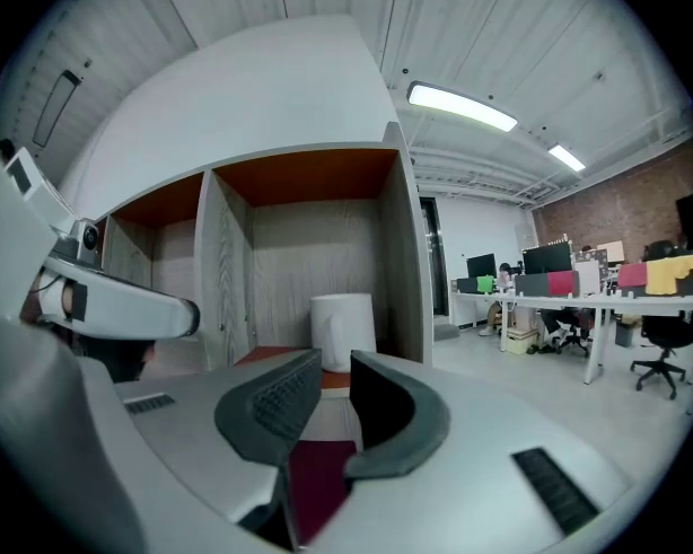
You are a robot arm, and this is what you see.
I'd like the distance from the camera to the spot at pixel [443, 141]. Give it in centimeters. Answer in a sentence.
I'd estimate 173.2 cm.

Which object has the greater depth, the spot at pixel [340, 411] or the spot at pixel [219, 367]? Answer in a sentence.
The spot at pixel [340, 411], it's more distant.

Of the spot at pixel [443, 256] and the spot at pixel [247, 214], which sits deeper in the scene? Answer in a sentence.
The spot at pixel [443, 256] is more distant.

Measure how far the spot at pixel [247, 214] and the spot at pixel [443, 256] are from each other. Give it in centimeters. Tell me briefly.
approx 337.0 cm

